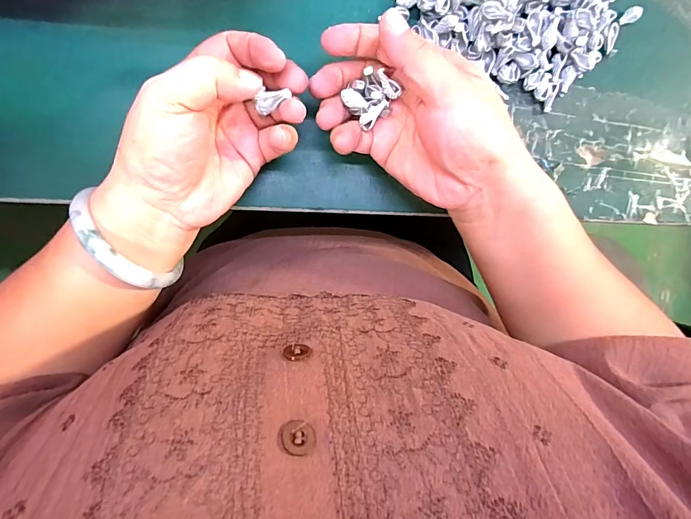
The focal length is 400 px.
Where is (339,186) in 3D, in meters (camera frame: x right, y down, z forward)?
(-0.004, -0.051, 0.270)

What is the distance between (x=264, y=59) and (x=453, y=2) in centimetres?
13.7

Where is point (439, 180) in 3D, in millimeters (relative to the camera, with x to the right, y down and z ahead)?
(53, -46, 222)

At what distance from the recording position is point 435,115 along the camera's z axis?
7.65 inches

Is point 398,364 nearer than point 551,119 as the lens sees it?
Yes

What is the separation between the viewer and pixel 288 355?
18.0 centimetres

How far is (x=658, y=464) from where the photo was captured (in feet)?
0.550

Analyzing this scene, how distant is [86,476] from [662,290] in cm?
140.3

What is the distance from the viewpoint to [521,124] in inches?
11.08

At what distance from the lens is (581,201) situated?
0.292m

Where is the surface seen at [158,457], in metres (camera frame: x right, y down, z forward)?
(-0.066, 0.069, 0.145)

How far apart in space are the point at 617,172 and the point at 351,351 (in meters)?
0.249

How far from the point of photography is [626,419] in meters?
0.184

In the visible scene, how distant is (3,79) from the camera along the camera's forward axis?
0.240 meters

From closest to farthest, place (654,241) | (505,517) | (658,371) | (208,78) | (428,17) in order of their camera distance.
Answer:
(505,517) < (208,78) < (658,371) < (428,17) < (654,241)

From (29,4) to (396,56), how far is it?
0.239 m

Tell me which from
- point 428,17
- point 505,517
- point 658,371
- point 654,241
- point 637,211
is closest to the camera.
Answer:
point 505,517

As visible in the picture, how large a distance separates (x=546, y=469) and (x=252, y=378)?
0.117 meters

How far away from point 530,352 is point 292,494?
0.419 ft

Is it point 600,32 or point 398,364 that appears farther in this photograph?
point 600,32

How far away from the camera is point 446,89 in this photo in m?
0.188

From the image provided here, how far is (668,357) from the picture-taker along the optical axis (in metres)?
0.230

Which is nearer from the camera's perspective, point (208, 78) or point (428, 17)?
point (208, 78)
